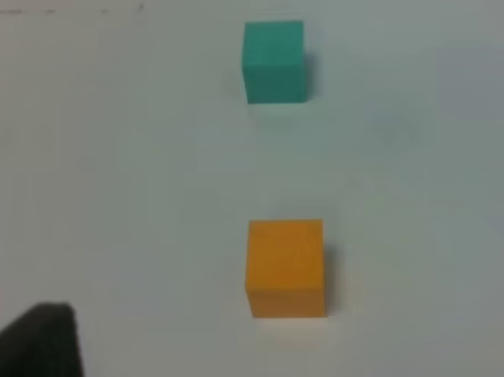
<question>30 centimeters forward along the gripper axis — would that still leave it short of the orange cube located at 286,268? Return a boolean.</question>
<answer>false</answer>
